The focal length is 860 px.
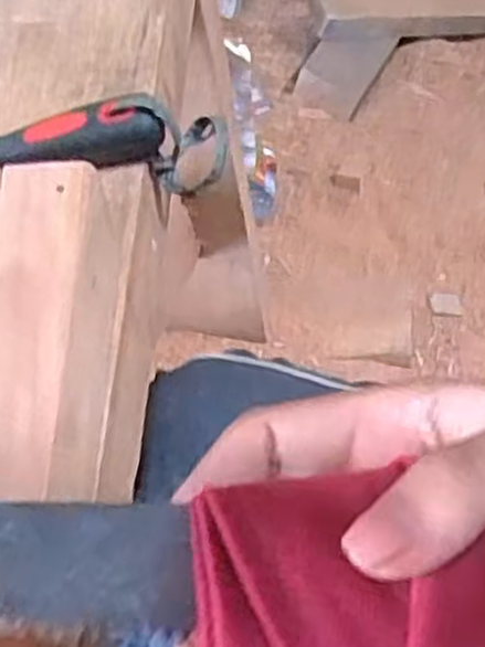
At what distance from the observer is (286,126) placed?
142.5 cm

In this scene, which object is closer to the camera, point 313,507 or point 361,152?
point 313,507

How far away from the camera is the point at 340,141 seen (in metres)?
1.411

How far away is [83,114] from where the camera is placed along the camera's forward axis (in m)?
0.452

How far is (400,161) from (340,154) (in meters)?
0.098

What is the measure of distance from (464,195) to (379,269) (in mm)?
213

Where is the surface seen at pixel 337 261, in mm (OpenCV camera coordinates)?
(142, -93, 1283)

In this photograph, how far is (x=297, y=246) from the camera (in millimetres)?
1293

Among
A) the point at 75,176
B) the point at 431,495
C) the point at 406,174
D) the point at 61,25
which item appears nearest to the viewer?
the point at 431,495

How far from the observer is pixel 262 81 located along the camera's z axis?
1.474 metres

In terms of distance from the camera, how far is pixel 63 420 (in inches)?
13.35

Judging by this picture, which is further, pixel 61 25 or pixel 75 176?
pixel 61 25

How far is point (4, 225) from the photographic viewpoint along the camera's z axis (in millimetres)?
374

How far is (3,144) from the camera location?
462mm

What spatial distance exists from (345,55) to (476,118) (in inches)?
9.74

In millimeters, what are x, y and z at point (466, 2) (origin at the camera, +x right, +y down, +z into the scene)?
(400, -571, 1493)

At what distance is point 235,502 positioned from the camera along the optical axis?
0.681ft

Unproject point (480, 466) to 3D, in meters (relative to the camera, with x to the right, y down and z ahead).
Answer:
(0.053, 0.032, 0.193)

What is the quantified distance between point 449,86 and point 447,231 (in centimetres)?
31.1

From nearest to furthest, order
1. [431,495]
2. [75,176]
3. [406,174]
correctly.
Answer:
[431,495]
[75,176]
[406,174]

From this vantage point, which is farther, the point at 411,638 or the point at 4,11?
the point at 4,11

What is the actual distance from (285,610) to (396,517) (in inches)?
1.28

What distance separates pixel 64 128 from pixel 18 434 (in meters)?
0.186
